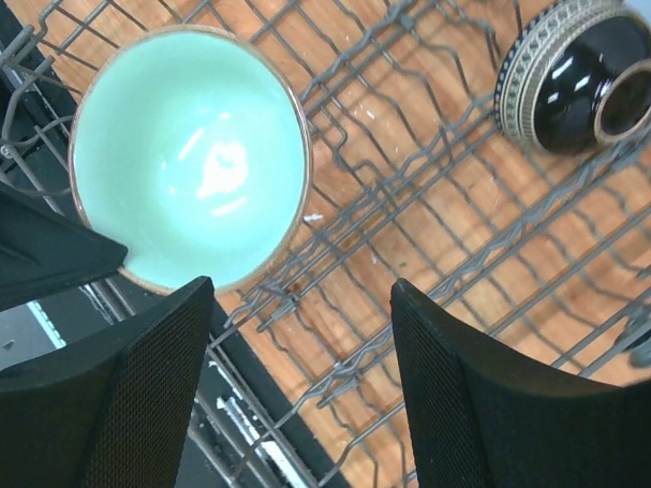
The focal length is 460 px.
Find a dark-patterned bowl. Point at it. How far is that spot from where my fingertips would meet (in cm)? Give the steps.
Where the fingertips would meet: at (300, 288), depth ≈ 14.9 cm
Dark-patterned bowl: at (579, 83), depth ≈ 28.1 cm
Ahead = object depth − fingertip depth = 28.1 − 14.9 = 13.2 cm
Right of the fingertips ≈ 16.6 cm
Down from the fingertips ≈ -10.8 cm
Distance = √(ahead² + right² + down²) = √(13.2² + 16.6² + (-10.8)²) = 23.8 cm
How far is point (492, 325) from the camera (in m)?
0.383
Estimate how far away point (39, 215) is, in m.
0.208
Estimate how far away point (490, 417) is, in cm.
6.3
